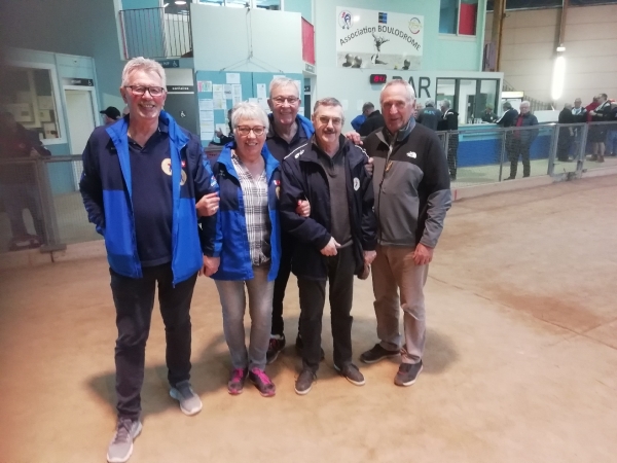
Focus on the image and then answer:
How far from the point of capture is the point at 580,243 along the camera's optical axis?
16.8 ft

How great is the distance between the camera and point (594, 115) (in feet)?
37.0

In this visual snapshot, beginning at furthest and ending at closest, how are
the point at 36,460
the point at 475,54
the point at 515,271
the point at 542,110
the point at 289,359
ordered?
the point at 542,110 > the point at 475,54 > the point at 515,271 > the point at 289,359 > the point at 36,460

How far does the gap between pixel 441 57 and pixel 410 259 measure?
415 inches

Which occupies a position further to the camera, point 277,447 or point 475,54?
point 475,54

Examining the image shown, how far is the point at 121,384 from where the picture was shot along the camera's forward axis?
2.16 meters

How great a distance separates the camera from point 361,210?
2398 millimetres

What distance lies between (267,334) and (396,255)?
0.83 meters

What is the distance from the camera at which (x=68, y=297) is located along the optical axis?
3.79 m

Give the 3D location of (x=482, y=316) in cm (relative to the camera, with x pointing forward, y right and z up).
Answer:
(339, 130, -63)

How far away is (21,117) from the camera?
0.60 metres

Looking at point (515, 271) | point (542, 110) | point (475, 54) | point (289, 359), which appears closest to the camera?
point (289, 359)

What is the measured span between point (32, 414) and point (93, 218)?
1150 mm

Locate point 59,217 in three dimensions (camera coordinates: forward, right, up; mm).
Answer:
(4668, -2551, 142)

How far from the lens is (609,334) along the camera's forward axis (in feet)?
10.1

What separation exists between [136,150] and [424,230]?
146 cm

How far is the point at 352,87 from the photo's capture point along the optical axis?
32.6ft

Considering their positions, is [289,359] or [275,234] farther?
[289,359]

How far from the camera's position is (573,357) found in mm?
2809

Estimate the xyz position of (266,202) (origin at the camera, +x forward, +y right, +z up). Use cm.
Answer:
(230, -21, 15)

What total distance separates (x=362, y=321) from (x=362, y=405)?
1.03 metres

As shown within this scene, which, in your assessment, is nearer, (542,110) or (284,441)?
(284,441)

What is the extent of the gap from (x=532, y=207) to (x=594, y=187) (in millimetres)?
2397
